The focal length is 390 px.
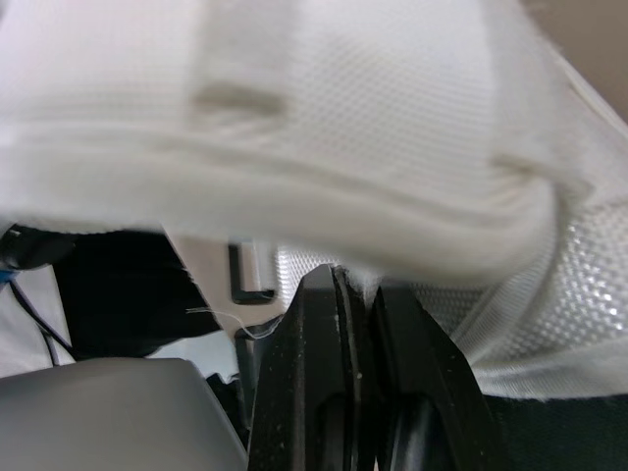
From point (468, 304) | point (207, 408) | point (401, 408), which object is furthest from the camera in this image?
point (207, 408)

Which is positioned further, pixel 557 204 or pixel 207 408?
pixel 207 408

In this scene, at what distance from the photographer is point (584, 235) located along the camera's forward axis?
6.8cm

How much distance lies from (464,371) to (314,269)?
0.037 metres

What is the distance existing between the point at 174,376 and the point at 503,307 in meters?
0.306

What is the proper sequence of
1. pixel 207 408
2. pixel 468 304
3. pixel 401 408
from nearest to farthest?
pixel 401 408 < pixel 468 304 < pixel 207 408

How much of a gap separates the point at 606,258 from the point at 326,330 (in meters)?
0.052

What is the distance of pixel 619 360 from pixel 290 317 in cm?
5.9

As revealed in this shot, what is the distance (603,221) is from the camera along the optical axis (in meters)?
0.067

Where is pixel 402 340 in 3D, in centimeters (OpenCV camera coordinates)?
(1.5, 1.7, 6.4)

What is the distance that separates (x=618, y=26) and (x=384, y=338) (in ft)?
0.285

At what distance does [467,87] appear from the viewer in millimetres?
62

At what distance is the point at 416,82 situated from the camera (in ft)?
0.199

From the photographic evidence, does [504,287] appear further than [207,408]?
No

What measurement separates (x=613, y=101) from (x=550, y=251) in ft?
0.141

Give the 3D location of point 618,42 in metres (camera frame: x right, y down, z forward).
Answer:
(0.068, -0.043, 0.083)

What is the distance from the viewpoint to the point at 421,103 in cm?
6.0

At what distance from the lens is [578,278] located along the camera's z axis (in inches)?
2.71

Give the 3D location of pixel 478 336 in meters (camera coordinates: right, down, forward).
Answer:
(0.035, 0.021, 0.081)

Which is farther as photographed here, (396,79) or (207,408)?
(207,408)

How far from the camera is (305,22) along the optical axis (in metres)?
0.063

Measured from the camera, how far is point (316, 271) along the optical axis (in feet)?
0.275

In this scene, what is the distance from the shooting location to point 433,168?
0.199 feet
